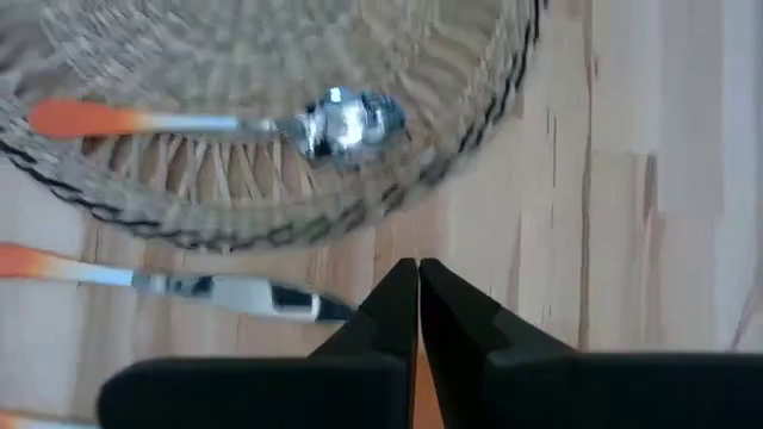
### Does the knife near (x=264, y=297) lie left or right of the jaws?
left

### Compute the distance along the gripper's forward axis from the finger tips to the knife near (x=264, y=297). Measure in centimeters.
9.6 cm

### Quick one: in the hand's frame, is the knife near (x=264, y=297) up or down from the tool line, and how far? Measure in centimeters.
down: 6.7 cm

